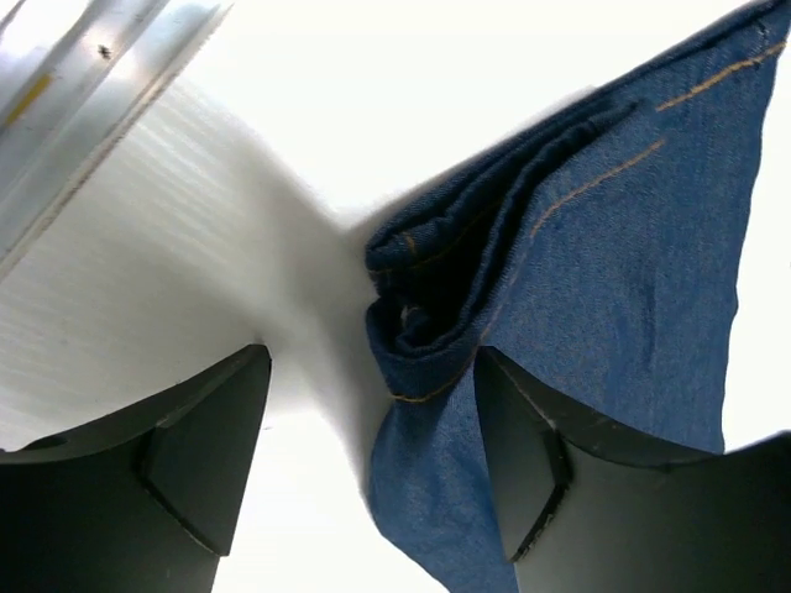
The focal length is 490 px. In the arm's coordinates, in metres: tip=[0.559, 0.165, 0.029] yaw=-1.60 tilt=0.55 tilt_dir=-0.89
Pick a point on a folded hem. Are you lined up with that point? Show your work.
Folded hem: at (433, 334)
Spot straight below the gripper: (365, 350)
Gap right in the picture: about 0.021 m
Gap up in the picture: about 0.004 m
Picture right, in the arm's axes = (cos(yaw), sin(yaw)) = (cos(-1.60), sin(-1.60)) = (-0.029, -1.000)
Picture up, in the arm's axes = (-sin(yaw), cos(yaw)) = (1.000, -0.029)
Move = gap right * picture right + gap up * picture up = 0.021 * (-0.029, -1.000) + 0.004 * (1.000, -0.029) = (0.003, -0.021) m
New position = tip + move = (0.559, 0.165) + (0.003, -0.021) = (0.562, 0.144) m
Length of the move = sqrt(0.003^2 + (-0.021)^2) = 0.021 m
Lined up (within 0.02 m)? 0.021 >= 0.02, so no
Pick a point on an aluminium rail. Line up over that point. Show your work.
Aluminium rail: at (87, 87)
Spot straight below the gripper: (365, 350)
Gap right in the picture: about -0.056 m
Gap up in the picture: about 0.077 m
Picture right, in the arm's axes = (cos(yaw), sin(yaw)) = (cos(-1.60), sin(-1.60)) = (-0.029, -1.000)
Picture up, in the arm's axes = (-sin(yaw), cos(yaw)) = (1.000, -0.029)
Move = gap right * picture right + gap up * picture up = -0.056 * (-0.029, -1.000) + 0.077 * (1.000, -0.029) = (0.079, 0.054) m
New position = tip + move = (0.559, 0.165) + (0.079, 0.054) = (0.638, 0.219) m
Length of the move = sqrt(0.079^2 + 0.054^2) = 0.096 m
Lined up to begin with (within 0.02 m)? 0.096 >= 0.02, so no
